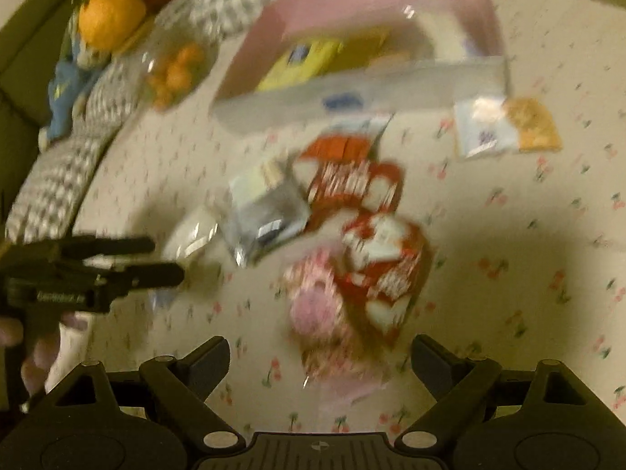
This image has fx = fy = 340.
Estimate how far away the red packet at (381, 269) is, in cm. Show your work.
Real size ≈ 6.5 cm
Endpoints: (375, 331), (388, 213)
Apparent size = √((388 - 375)² + (331 - 213)²) = 119 px
Distance = focal length × real size / apparent size = 340 × 6.5 / 119 = 18.6 cm
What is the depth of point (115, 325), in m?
0.31
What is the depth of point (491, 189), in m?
0.19
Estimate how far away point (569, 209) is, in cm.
16.3
